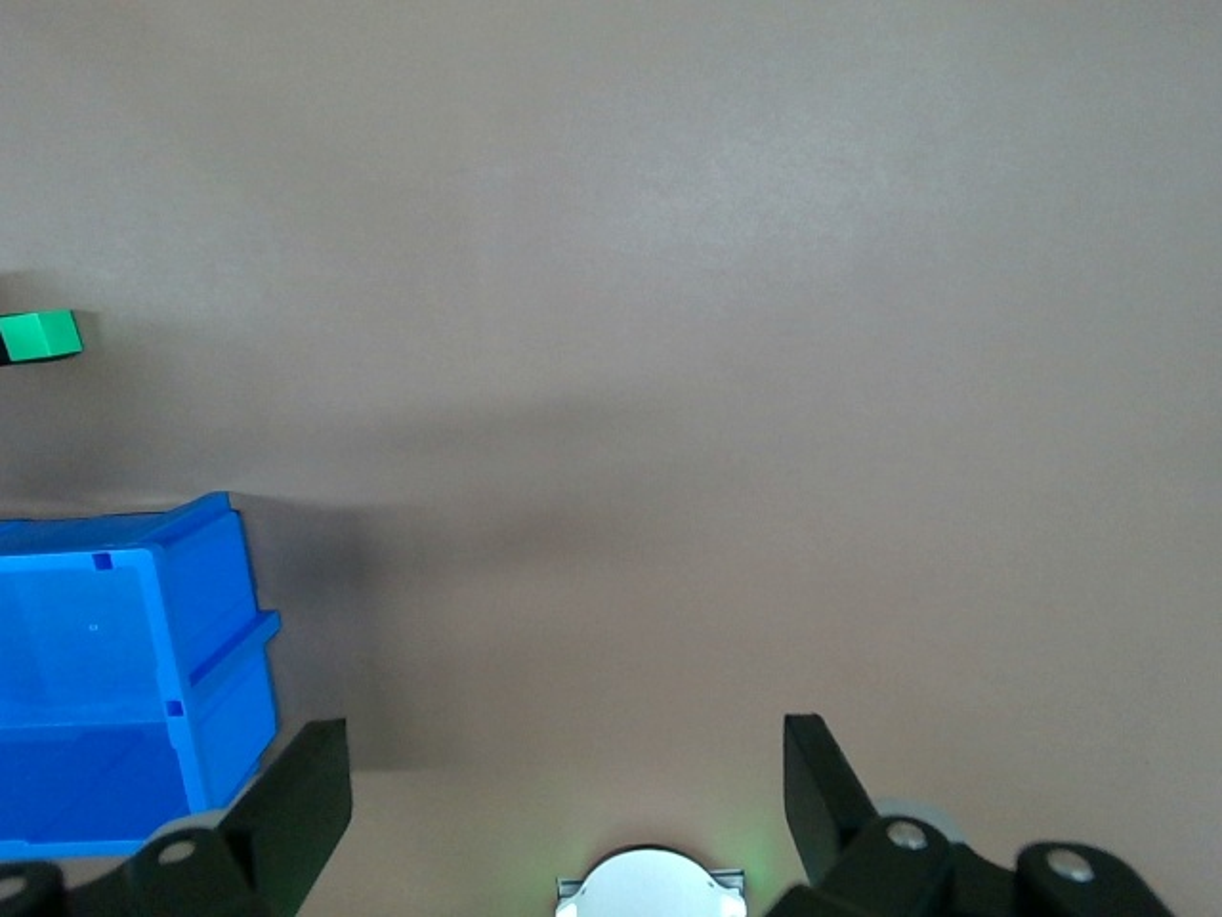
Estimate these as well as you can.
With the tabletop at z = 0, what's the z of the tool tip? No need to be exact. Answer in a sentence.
I'd estimate 471 millimetres.
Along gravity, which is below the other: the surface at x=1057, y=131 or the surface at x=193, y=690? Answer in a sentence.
The surface at x=1057, y=131 is lower.
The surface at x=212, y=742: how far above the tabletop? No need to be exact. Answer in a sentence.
Its height is 121 millimetres.
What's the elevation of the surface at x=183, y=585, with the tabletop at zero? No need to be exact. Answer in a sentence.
It's 101 millimetres up.
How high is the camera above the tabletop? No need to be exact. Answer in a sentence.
It's 615 millimetres up.
